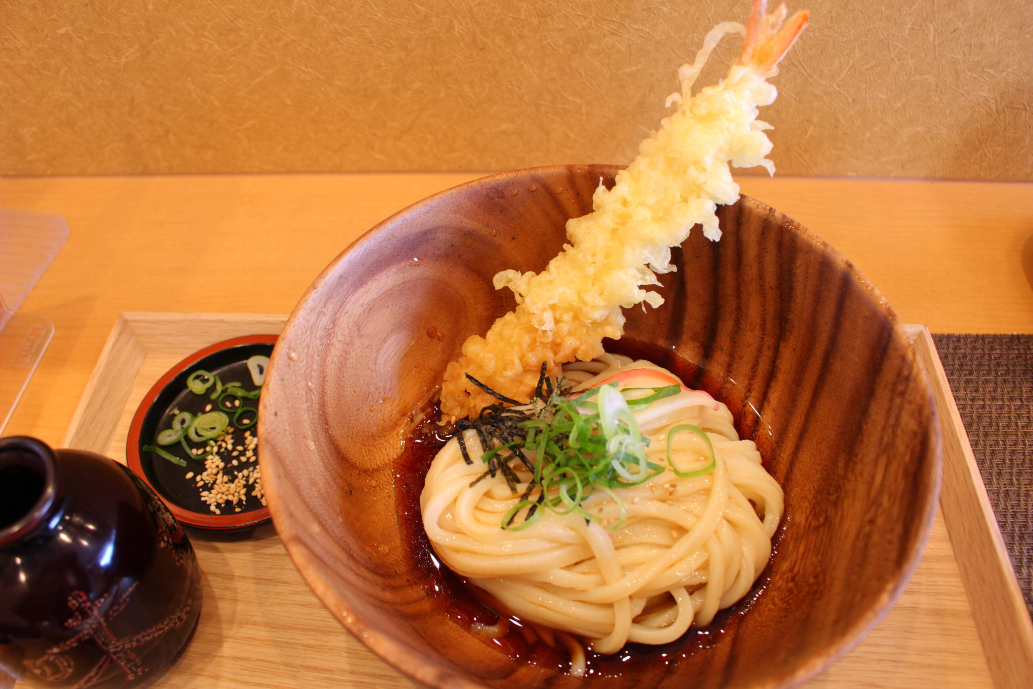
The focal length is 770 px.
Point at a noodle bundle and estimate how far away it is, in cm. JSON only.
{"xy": [625, 531], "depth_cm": 30.5}
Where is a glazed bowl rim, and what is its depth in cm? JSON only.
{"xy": [136, 443], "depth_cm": 36.0}
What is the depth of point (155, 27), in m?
0.466
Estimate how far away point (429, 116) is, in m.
0.502
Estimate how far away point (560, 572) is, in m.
0.296
